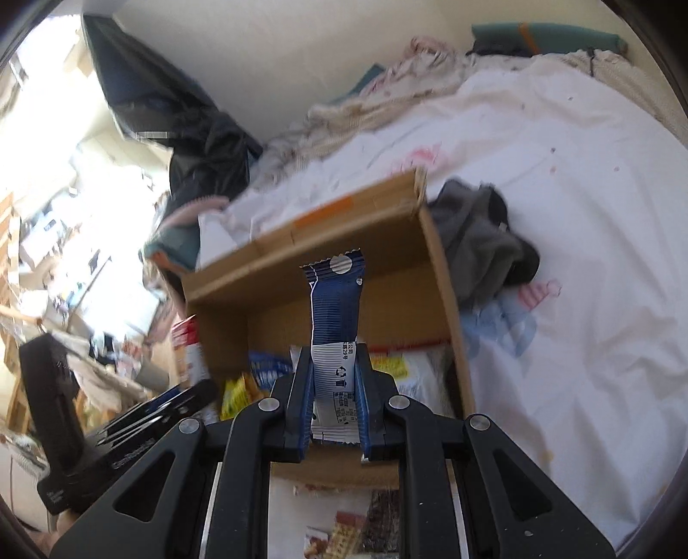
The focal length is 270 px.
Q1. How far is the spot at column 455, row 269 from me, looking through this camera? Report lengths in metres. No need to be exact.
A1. 0.24 metres

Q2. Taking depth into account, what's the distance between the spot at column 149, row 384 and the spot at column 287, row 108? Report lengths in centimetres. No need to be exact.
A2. 194 centimetres

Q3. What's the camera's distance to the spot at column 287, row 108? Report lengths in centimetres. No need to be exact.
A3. 133 centimetres

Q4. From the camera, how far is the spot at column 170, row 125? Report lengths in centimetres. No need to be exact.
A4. 74 centimetres

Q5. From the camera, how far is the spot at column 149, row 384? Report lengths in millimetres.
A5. 1319 millimetres

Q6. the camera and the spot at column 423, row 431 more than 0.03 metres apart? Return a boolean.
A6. true

